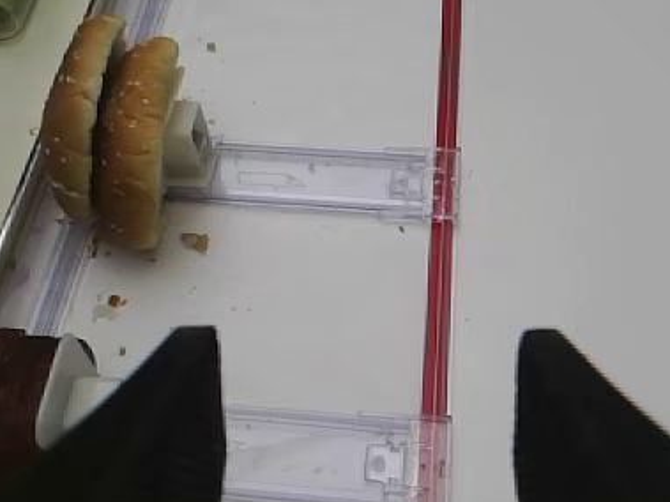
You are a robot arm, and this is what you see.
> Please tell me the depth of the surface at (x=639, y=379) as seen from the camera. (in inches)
around 13.9 inches
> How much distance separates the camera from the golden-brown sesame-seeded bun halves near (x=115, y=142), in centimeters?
around 33.6 centimeters
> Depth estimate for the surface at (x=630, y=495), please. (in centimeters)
around 7.9 centimeters
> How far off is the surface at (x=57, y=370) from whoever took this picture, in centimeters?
around 30.5 centimeters
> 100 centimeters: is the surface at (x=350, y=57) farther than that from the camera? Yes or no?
no
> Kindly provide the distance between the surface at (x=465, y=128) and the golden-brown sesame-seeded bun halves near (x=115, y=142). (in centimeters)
around 17.3 centimeters
